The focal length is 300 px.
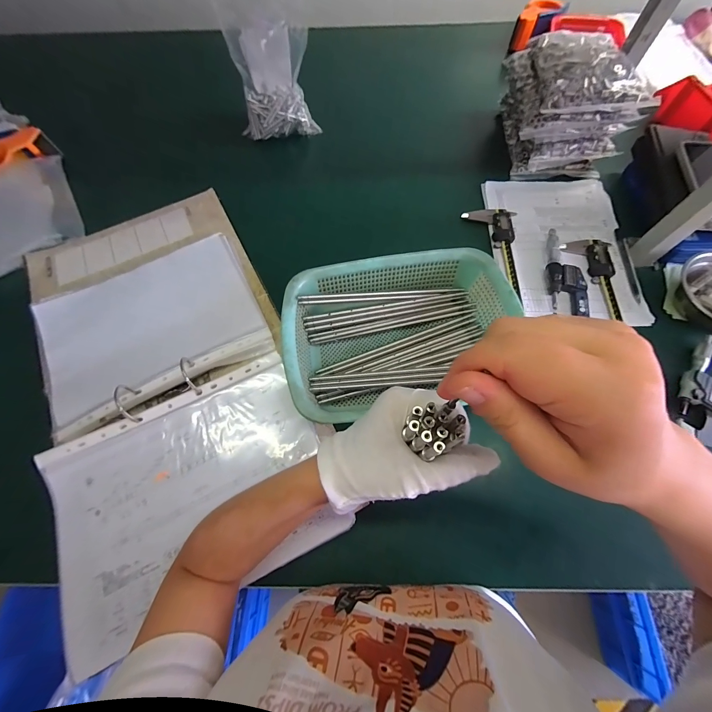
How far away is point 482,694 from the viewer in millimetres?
179

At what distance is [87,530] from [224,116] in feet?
2.481

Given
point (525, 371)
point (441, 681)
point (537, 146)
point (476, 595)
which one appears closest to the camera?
point (525, 371)

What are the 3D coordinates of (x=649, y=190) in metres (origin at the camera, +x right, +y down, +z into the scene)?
(0.469, -0.265, 0.487)

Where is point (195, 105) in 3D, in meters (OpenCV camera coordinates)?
(-0.336, -0.525, 0.638)

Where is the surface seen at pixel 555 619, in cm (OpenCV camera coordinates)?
(64.0, 84.2, 97.5)

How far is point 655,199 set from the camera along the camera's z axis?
47.3cm

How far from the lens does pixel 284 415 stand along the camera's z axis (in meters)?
0.390

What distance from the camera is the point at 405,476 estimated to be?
188mm

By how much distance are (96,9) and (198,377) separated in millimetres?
1659

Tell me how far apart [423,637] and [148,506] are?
1.025 ft

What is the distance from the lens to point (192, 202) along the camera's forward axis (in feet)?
1.842

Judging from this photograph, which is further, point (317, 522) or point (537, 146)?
point (537, 146)

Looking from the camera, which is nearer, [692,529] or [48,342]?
[692,529]

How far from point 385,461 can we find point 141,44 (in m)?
0.938

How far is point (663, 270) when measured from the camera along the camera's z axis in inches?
18.98

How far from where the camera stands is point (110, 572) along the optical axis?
317 millimetres

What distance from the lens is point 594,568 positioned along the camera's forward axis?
34.7 cm

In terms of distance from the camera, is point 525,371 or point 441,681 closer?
point 525,371

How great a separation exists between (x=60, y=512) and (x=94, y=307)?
0.273 m

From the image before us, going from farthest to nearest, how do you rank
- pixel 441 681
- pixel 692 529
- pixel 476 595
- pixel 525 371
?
pixel 476 595
pixel 441 681
pixel 692 529
pixel 525 371

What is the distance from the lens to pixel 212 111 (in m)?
0.638

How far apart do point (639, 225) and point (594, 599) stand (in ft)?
3.127
